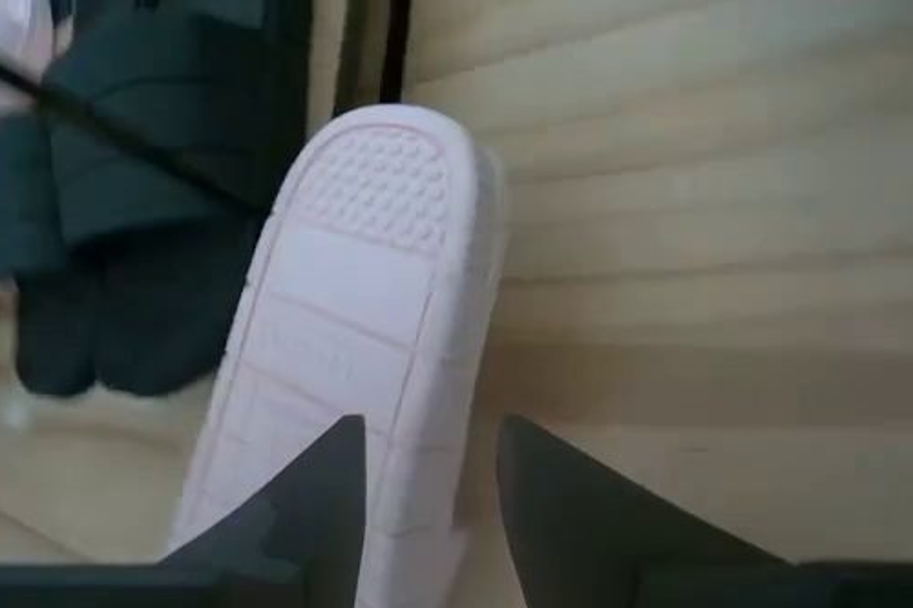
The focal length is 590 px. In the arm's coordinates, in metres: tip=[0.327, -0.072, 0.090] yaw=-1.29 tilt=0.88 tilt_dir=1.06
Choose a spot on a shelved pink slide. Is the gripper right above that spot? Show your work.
Shelved pink slide: pixel (360, 325)
Where the gripper would land: (632, 447)
Error right in the picture ≈ -0.053 m
Error up in the picture ≈ 0.035 m
Picture right, in the arm's axes = (cos(yaw), sin(yaw)) = (cos(-1.29), sin(-1.29)) = (0.277, -0.961)
Picture up, in the arm's axes = (-sin(yaw), cos(yaw)) = (0.961, 0.277)
Move = error right × picture right + error up × picture up = -0.053 × (0.277, -0.961) + 0.035 × (0.961, 0.277) = (0.019, 0.061) m
Target = tip + move = (0.327, -0.072) + (0.019, 0.061) = (0.346, -0.011) m
Length of the move = √(0.019² + 0.061²) = 0.064 m
Lined up (within 0.02 m)? 0.064 ≥ 0.02, so no
